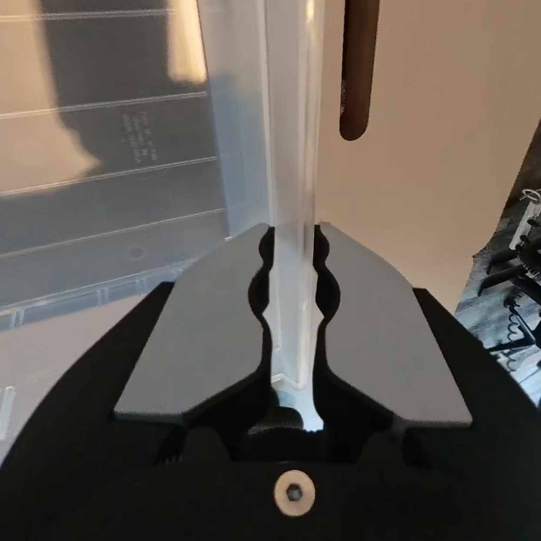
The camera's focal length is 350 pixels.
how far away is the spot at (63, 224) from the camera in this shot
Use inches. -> 7.6in
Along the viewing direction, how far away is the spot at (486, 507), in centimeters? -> 5.0cm
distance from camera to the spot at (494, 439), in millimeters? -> 61mm
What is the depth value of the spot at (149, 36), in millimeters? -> 150mm
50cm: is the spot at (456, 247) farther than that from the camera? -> No
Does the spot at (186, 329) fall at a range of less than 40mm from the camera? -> No
